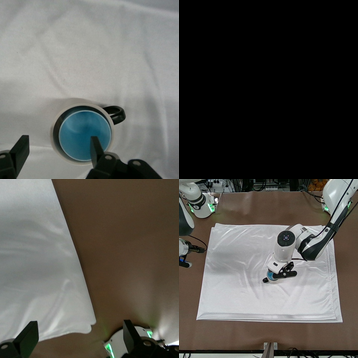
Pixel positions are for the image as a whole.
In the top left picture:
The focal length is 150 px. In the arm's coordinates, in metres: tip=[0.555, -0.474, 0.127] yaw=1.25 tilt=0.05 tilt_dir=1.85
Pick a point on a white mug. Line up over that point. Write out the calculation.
White mug: at (55, 136)
Going straight down, the gripper lands at: (60, 133)
Offset right in the image ≈ -0.007 m
Offset up in the image ≈ -0.005 m
Image right, in the arm's axes = (cos(yaw), sin(yaw)) = (cos(1.25), sin(1.25)) = (0.315, 0.949)
Image up, in the arm's axes = (-sin(yaw), cos(yaw)) = (-0.949, 0.315)
Move = offset right · image right + offset up · image up = -0.007 · (0.315, 0.949) + (-0.005) · (-0.949, 0.315) = (0.003, -0.008) m
Goal = tip + move = (0.555, -0.474) + (0.003, -0.008) = (0.558, -0.482) m
Distance to move = √(0.003² + (-0.008)²) = 0.009 m
Lined up already (within 0.02 m)? 0.009 < 0.02, so yes
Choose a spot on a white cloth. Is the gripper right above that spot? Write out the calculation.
White cloth: at (60, 56)
Going straight down, the gripper lands at: (60, 133)
Offset right in the image ≈ 0.002 m
Offset up in the image ≈ 0.122 m
Image right, in the arm's axes = (cos(yaw), sin(yaw)) = (cos(1.25), sin(1.25)) = (0.315, 0.949)
Image up, in the arm's axes = (-sin(yaw), cos(yaw)) = (-0.949, 0.315)
Move = offset right · image right + offset up · image up = 0.002 · (0.315, 0.949) + 0.122 · (-0.949, 0.315) = (-0.115, 0.040) m
Goal = tip + move = (0.555, -0.474) + (-0.115, 0.040) = (0.440, -0.434) m
Distance to move = √((-0.115)² + 0.040²) = 0.122 m
Lined up (within 0.02 m)? 0.122 ≥ 0.02, so no
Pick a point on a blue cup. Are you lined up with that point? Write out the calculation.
Blue cup: at (82, 134)
Going straight down, the gripper lands at: (60, 133)
Offset right in the image ≈ 0.038 m
Offset up in the image ≈ -0.018 m
Image right, in the arm's axes = (cos(yaw), sin(yaw)) = (cos(1.25), sin(1.25)) = (0.315, 0.949)
Image up, in the arm's axes = (-sin(yaw), cos(yaw)) = (-0.949, 0.315)
Move = offset right · image right + offset up · image up = 0.038 · (0.315, 0.949) + (-0.018) · (-0.949, 0.315) = (0.029, 0.030) m
Goal = tip + move = (0.555, -0.474) + (0.029, 0.030) = (0.584, -0.444) m
Distance to move = √(0.029² + 0.030²) = 0.042 m
Lined up (within 0.02 m)? 0.042 ≥ 0.02, so no
